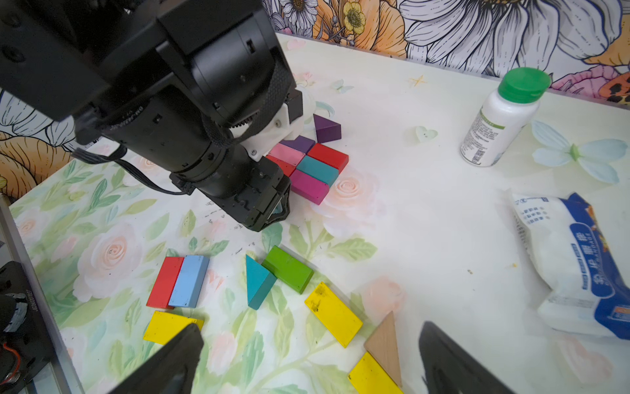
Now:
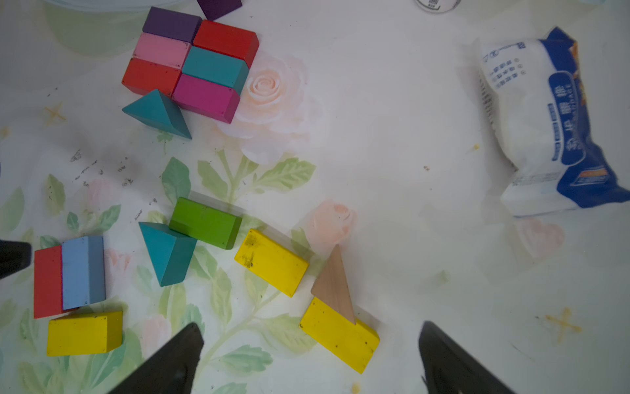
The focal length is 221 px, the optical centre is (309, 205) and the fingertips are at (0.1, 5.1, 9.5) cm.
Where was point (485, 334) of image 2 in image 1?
out of view
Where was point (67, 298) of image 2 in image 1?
[174, 297]
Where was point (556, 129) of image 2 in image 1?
[582, 264]
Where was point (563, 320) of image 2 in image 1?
out of view
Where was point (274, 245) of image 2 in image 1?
[338, 299]
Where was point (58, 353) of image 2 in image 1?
[150, 338]
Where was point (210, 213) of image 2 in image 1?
[293, 262]
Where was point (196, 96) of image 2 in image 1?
[302, 183]
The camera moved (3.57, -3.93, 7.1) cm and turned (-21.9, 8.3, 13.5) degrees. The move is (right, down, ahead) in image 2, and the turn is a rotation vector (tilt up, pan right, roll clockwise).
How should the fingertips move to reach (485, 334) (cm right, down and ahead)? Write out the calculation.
Same point in image 1: out of view, so can't triangulate
Depth by eye ≈ 18.2 cm
Right of the camera ≈ 14.7 cm
Down from the camera ≈ 9.9 cm
From the fingertips = (right, down, depth) - fingertips = (14.7, 9.9, 18.2) - (0.1, 5.1, 9.5) = (14.6, 4.8, 8.7) cm
Is that point where the fingertips would close? no
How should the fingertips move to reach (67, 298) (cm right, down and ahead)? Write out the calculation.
Same point in image 1: (174, 297)
Lens distortion: small
With the camera's turn undone = (174, 297) rotated by (21.9, -8.3, -13.5) degrees = (160, 244)
Parallax in x = 160 - 67 = 93 px
Pixels from centre = 160 - 309 = -149 px
Depth = (focal length · move right - pixels from centre · move ahead) / parallax = (221 · 3.57 - (-149) · 7.1) / 93 = (788.97 - (-1057.9)) / 93 = 1846.87 / 93 = 19.9 cm
Right of the camera ≈ -21.9 cm
Down from the camera ≈ 7.8 cm
From the fingertips = (right, down, depth) - fingertips = (-21.9, 7.8, 19.9) - (0.1, 5.1, 9.5) = (-22.0, 2.7, 10.4) cm
Is that point where the fingertips would close? no
